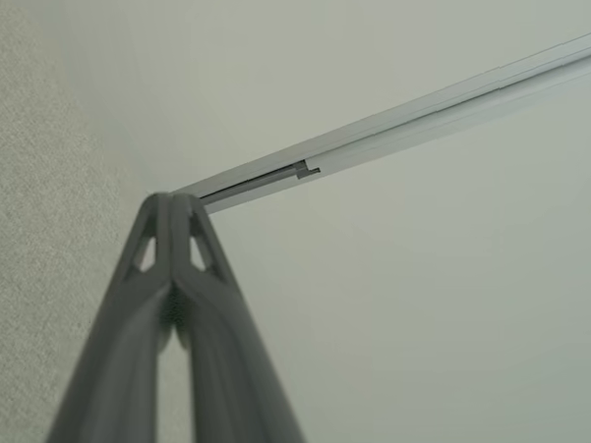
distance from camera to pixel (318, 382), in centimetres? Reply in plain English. Relative to the camera, pixel (318, 382) sits at a depth of 101.9 centimetres.
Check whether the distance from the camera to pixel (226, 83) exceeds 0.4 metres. Yes
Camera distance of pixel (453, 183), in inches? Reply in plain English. In this image, the depth of pixel (453, 183) is roughly 31.0 inches.
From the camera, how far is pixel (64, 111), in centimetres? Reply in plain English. The distance from the camera to pixel (64, 111) is 33.0 centimetres.
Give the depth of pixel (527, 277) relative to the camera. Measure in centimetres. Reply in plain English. Pixel (527, 277) is at a depth of 88.4 centimetres.
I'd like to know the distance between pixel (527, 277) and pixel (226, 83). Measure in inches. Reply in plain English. As the crow flies, pixel (527, 277) to pixel (226, 83) is 22.9 inches.
